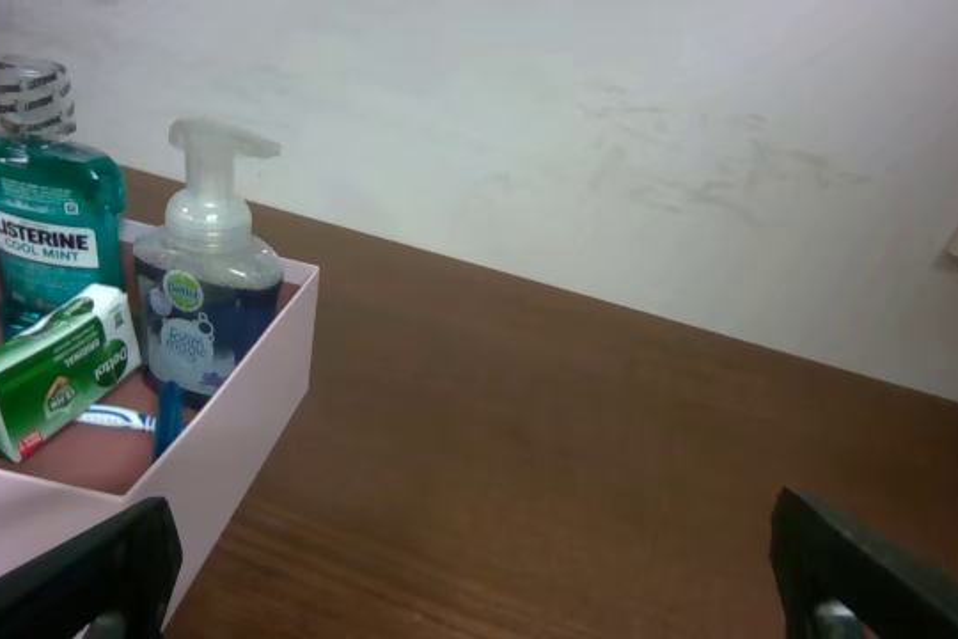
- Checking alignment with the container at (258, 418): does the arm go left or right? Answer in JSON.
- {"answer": "left"}
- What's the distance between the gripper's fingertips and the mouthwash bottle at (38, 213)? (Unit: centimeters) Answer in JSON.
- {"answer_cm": 32.1}
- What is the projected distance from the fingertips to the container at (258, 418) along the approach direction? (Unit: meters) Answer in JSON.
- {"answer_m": 0.171}
